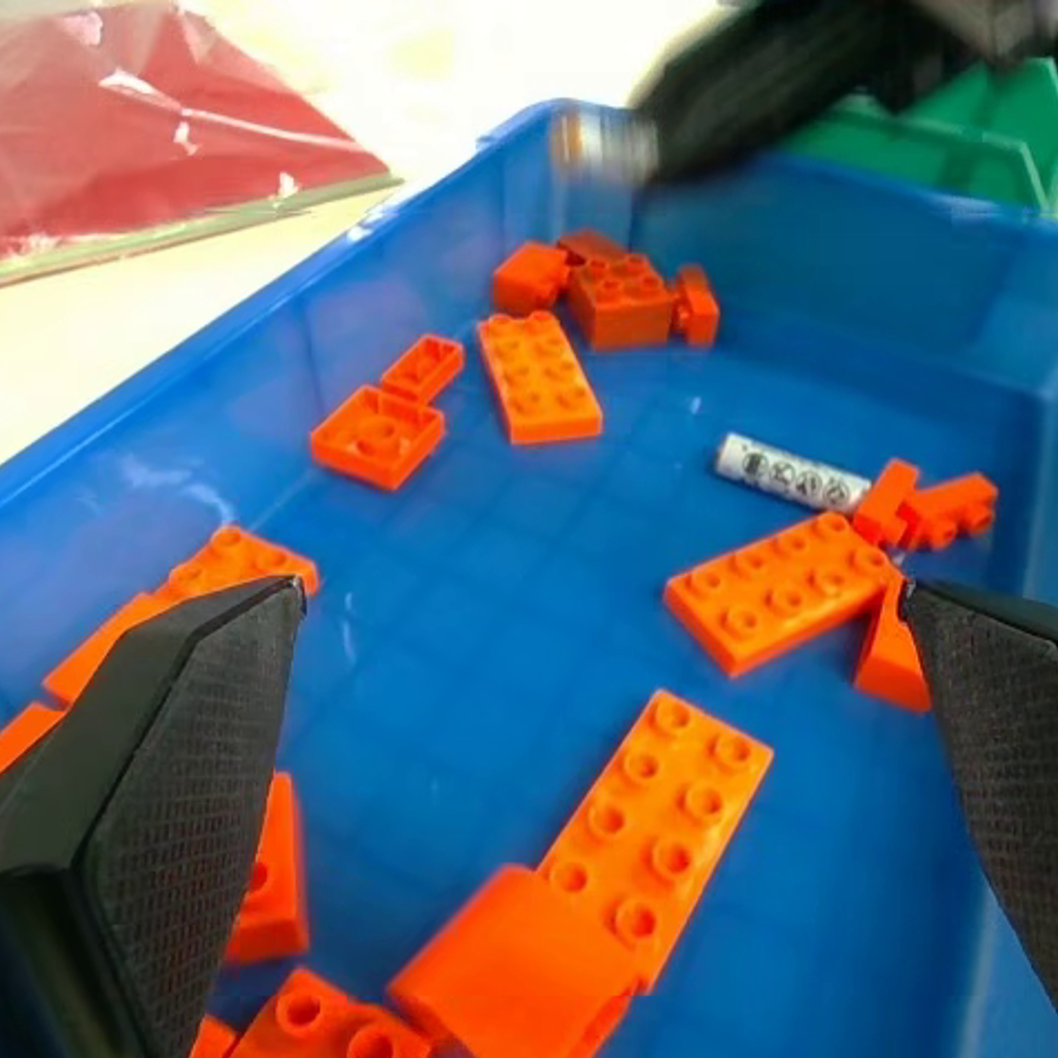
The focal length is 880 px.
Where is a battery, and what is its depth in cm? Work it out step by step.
Position in the image: (759, 465)
Edges: (718, 451), (858, 500)
Span in pixels = √((858 − 718)² + (500 − 451)²) = 148 px
Physical span ≈ 4.4 cm
Depth = focal length × physical span / span in pixels = 880 × 4.4 / 148 = 26.2 cm
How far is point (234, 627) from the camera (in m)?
0.08
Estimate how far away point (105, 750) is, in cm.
6.4
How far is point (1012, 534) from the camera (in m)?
0.26
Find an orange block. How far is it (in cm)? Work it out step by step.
Position in the image: (636, 856)
Edges: (584, 800), (713, 871)
Span in pixels = √((713 − 584)² + (871 − 800)²) = 147 px
Physical span ≈ 3.0 cm
Depth = focal length × physical span / span in pixels = 880 × 3.0 / 147 = 18.0 cm
